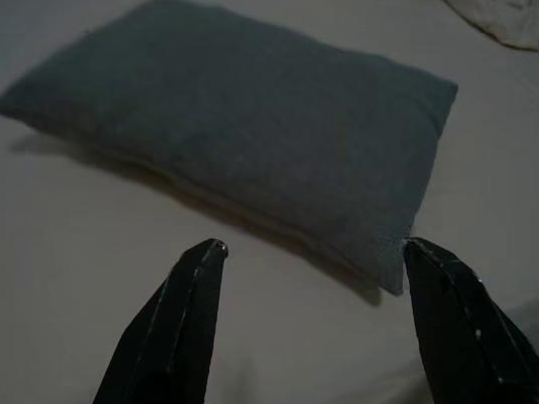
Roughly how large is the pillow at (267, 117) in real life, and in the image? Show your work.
Physical size ~ 36.0 cm
Edge pixels: (87, 35), (424, 189)
Apparent size = sqrt((424 - 87)**2 + (189 - 35)**2) = 371 px
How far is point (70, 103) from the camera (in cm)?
36.3
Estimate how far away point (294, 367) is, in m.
0.339
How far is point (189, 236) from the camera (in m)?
0.402
